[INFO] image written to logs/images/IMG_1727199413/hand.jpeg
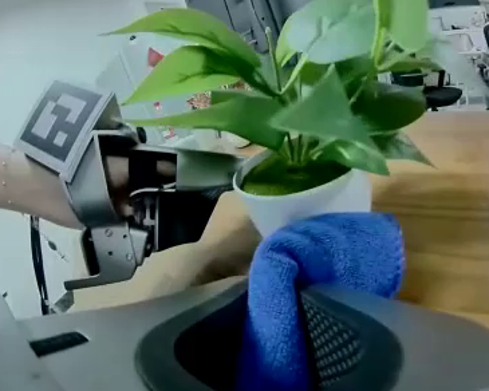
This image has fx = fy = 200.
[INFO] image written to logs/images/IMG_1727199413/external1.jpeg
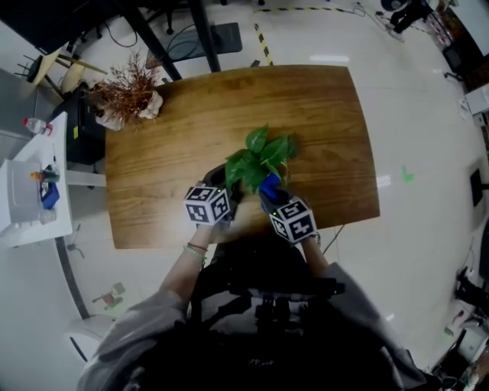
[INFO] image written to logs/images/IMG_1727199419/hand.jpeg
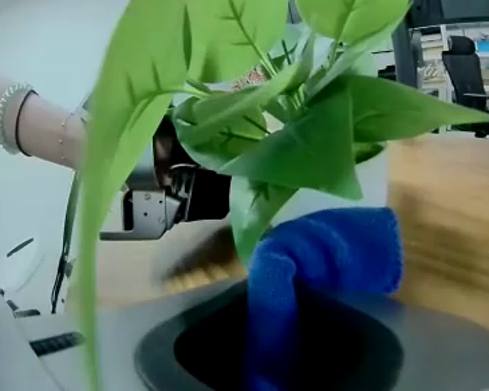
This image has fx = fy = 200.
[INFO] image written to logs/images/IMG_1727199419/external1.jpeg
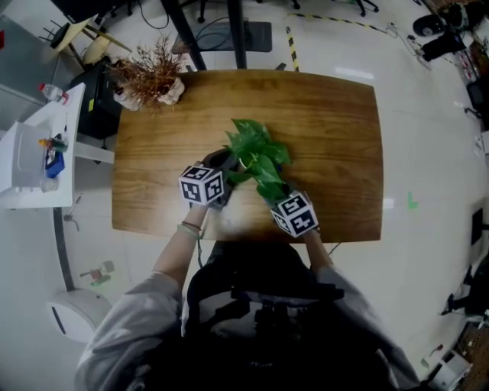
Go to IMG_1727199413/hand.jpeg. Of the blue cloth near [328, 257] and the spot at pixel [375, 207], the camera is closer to the blue cloth near [328, 257].
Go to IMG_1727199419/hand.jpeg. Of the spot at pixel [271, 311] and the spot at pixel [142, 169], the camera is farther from the spot at pixel [142, 169].
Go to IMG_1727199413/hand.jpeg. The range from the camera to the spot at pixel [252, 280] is four inches.
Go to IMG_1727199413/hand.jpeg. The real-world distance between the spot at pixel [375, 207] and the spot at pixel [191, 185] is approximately seven inches.
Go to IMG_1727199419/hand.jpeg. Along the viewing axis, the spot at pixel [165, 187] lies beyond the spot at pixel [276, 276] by three inches.
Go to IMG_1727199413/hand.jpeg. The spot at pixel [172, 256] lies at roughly ten inches from the camera.
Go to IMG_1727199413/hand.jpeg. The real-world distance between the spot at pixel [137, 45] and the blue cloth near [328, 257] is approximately seventy-one inches.
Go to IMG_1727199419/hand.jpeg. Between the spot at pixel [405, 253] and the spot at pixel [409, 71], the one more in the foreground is the spot at pixel [405, 253].
